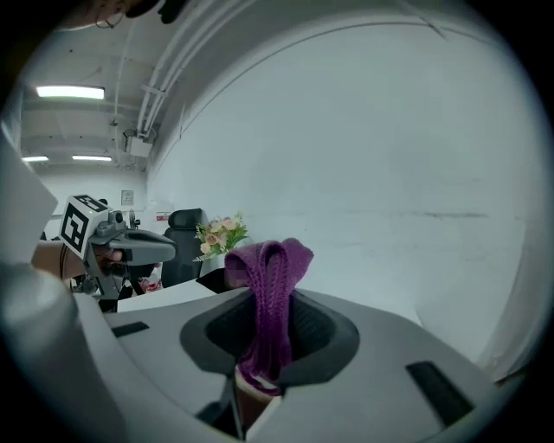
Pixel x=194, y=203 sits 966 millimetres from the camera.
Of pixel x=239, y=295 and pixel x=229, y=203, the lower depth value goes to pixel x=239, y=295.
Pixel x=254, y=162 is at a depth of 600 millimetres.
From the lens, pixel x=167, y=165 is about 1468 millimetres away.
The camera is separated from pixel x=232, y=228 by 418 millimetres.
